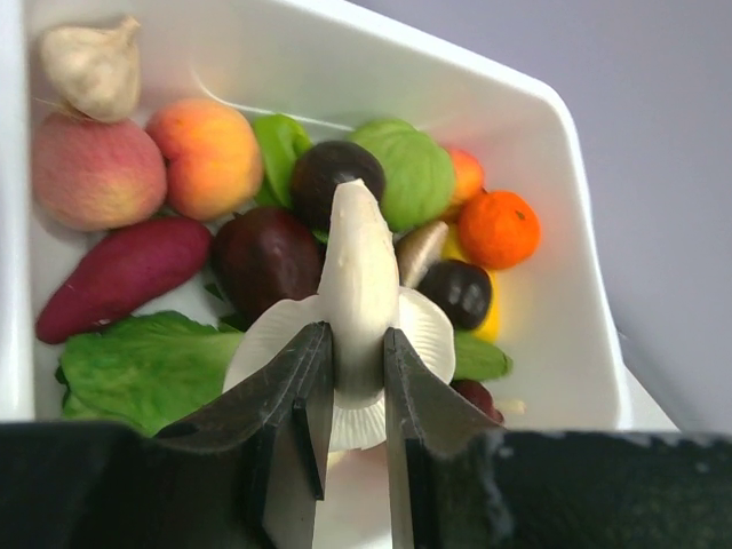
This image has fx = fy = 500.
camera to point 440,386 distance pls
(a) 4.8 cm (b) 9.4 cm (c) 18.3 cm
b
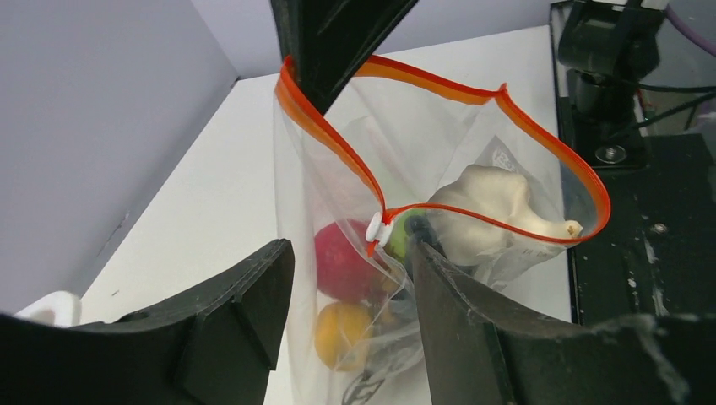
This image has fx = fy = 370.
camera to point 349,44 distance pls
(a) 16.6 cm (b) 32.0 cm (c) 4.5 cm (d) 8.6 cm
a
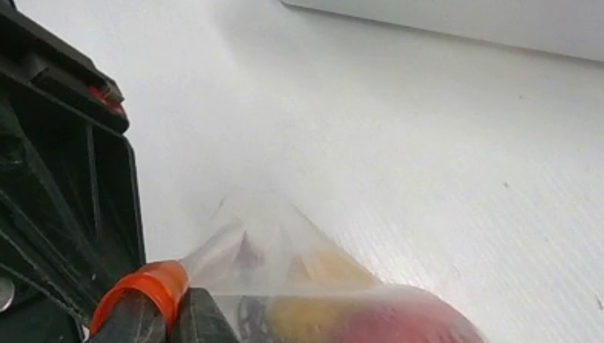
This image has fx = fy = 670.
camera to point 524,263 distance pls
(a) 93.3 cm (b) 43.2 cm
b
